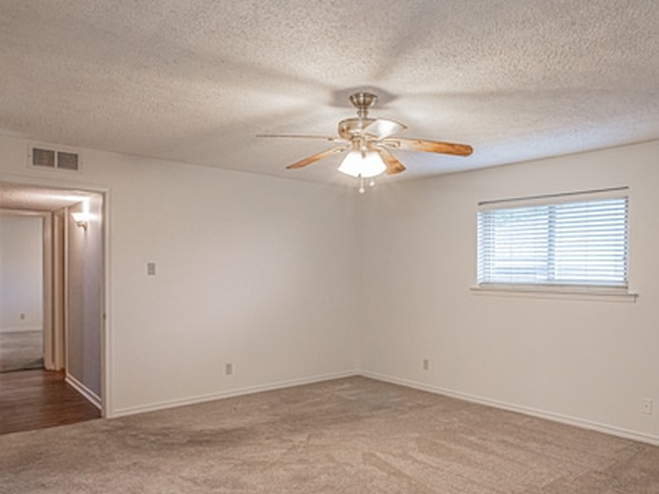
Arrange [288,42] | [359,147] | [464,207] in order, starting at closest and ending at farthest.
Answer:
[288,42]
[359,147]
[464,207]

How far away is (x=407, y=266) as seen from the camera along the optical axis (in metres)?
5.92

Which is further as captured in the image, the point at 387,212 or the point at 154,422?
the point at 387,212

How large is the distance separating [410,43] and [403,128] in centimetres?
105

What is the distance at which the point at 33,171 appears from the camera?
4544mm

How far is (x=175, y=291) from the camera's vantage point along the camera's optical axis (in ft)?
17.1

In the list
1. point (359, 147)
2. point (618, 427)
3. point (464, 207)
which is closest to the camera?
point (359, 147)

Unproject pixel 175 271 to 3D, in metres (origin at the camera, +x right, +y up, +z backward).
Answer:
(-1.43, -0.24, -5.23)

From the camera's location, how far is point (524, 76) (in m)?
2.80

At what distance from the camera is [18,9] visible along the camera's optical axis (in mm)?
2278

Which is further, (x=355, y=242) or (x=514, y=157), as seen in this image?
(x=355, y=242)

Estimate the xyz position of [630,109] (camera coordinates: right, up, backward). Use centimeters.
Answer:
(187, 85, -325)

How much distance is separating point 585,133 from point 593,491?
2411 millimetres

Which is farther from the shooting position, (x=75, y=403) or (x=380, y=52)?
(x=75, y=403)

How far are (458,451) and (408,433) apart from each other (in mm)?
516

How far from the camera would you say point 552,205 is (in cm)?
464

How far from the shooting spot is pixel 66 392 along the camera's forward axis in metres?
5.97

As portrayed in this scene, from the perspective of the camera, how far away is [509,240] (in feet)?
16.5

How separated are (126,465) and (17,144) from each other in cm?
262

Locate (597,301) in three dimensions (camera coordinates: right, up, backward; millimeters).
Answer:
(2190, -445, -4244)

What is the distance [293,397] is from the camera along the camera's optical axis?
539 cm

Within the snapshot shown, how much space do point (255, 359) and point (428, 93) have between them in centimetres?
358

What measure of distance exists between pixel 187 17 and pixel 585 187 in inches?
135
